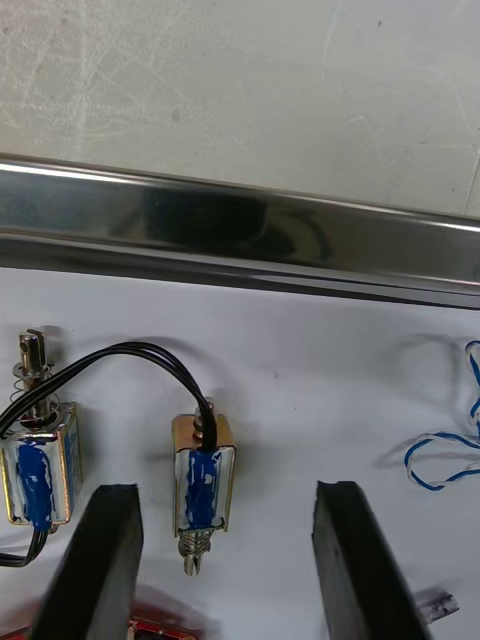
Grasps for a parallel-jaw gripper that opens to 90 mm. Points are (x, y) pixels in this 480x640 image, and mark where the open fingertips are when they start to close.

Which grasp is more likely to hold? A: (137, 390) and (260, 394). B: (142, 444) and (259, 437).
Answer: B

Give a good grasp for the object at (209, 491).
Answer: [[134, 478], [267, 474]]

